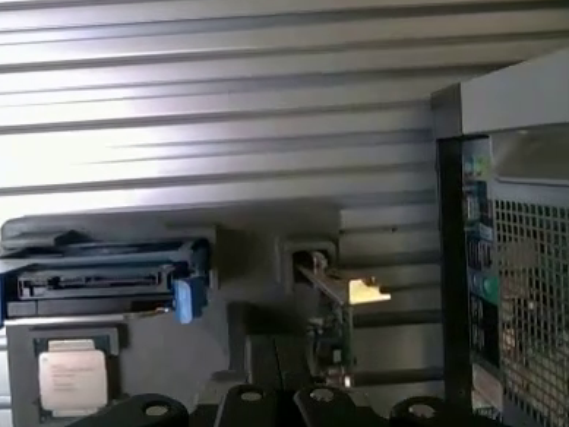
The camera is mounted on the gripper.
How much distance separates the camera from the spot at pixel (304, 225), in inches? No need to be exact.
15 inches
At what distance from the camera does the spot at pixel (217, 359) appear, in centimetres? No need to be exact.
37 centimetres
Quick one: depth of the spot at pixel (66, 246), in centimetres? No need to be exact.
34 centimetres
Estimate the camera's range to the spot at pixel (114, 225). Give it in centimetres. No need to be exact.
37 centimetres
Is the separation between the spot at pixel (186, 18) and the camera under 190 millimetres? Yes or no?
no
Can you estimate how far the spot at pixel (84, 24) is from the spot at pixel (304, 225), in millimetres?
195 millimetres
